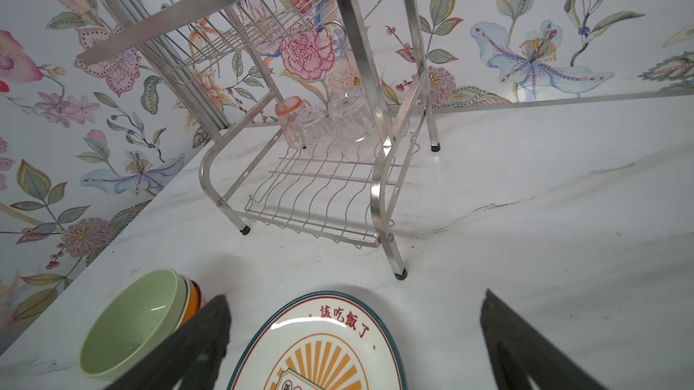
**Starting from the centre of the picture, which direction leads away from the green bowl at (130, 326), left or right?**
Right.

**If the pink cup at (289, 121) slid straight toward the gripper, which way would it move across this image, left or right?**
Right.

